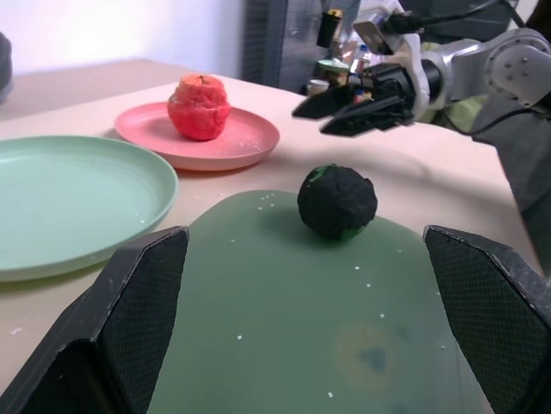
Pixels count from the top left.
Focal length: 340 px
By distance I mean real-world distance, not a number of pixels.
Point (498, 256) and point (449, 194) sit about 33.7 centimetres from each other.
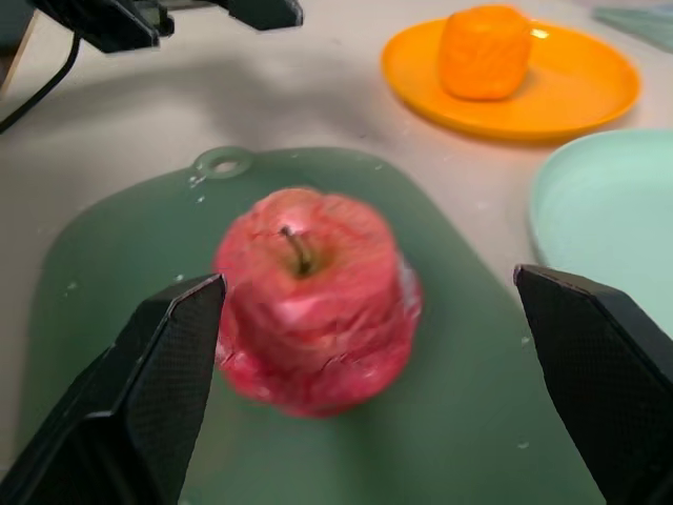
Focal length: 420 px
Point (314, 379) and point (656, 275) sit about 18.0 centimetres from each other.
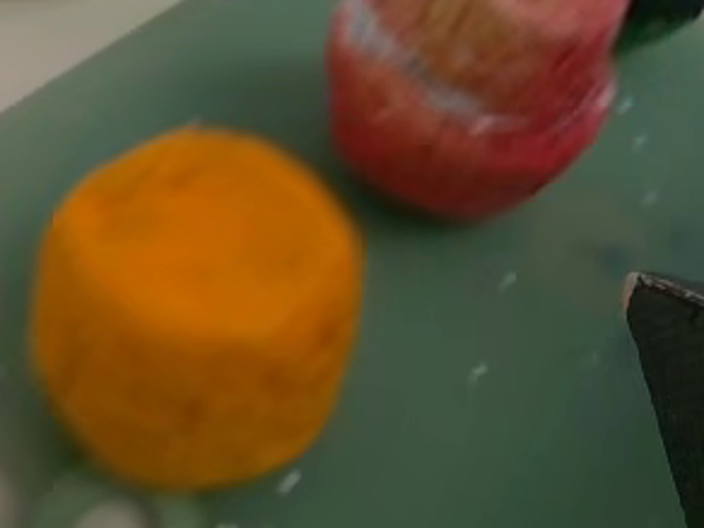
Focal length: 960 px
Point (683, 362) and point (124, 517) sit about 12.8 centimetres from each other.
